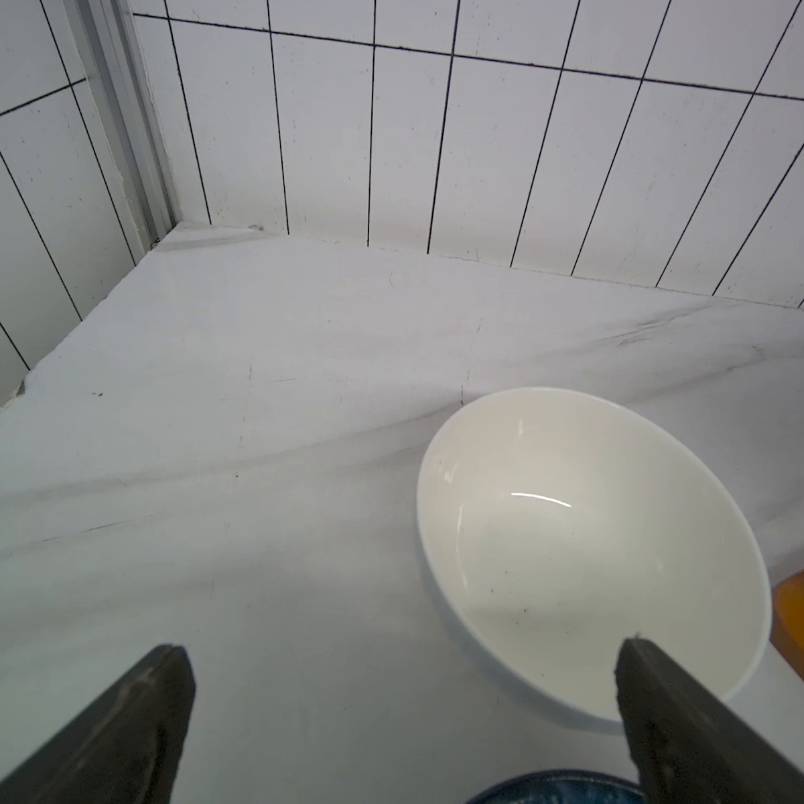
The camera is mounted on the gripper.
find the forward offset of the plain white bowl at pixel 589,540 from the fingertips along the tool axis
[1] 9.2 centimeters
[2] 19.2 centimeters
[1] 9.2 centimeters
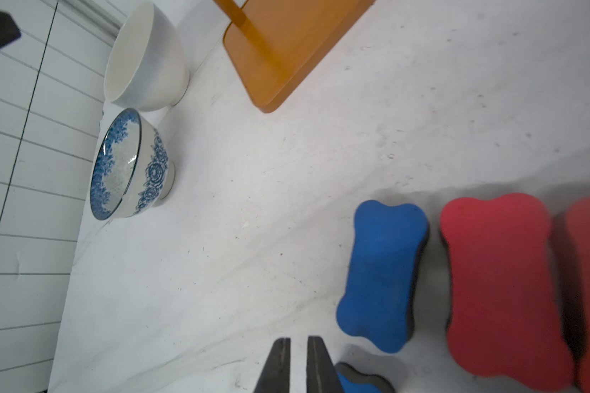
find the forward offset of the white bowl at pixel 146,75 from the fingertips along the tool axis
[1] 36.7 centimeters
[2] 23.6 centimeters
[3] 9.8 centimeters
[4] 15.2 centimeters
[2] 23.6 centimeters
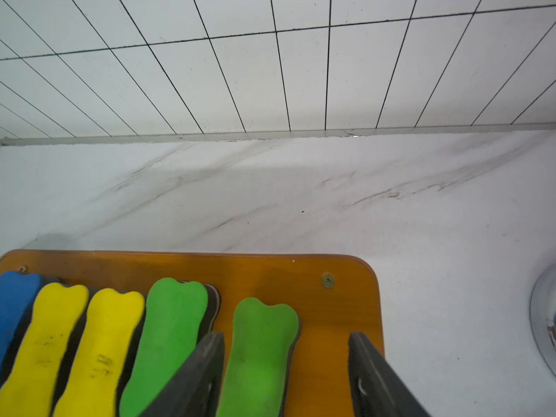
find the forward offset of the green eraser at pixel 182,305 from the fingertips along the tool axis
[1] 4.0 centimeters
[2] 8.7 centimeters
[1] 4.0 centimeters
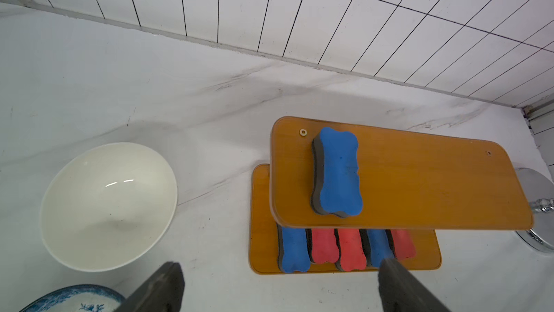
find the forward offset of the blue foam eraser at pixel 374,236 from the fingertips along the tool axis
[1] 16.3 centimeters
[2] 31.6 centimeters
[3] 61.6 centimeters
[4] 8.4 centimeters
[1] 16.3 centimeters
